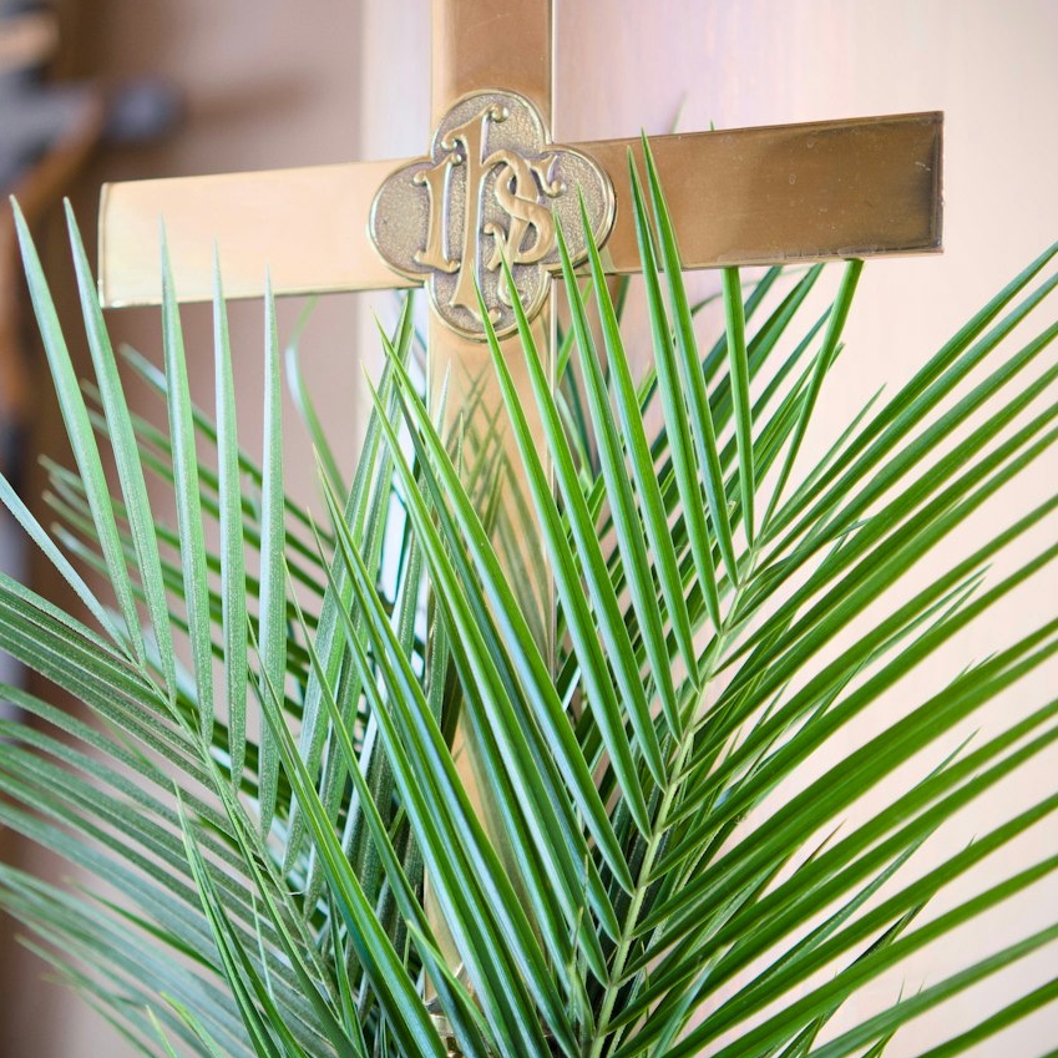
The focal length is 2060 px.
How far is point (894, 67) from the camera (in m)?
0.82
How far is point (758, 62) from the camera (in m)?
0.78
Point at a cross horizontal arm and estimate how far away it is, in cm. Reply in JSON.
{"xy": [698, 180], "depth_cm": 60.4}
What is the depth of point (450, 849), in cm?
49.5
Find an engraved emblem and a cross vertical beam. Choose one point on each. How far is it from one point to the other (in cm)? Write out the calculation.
Engraved emblem: pixel (489, 212), depth ≈ 62.2 cm
Cross vertical beam: pixel (494, 51), depth ≈ 63.1 cm
Offset across the image ≈ 5.1 cm
Depth offset = 63.1 - 62.2 = 0.9 cm
Total distance = sqrt(offset across the image^2 + depth offset^2) = sqrt(5.1^2 + 0.9^2) = 5.2 cm
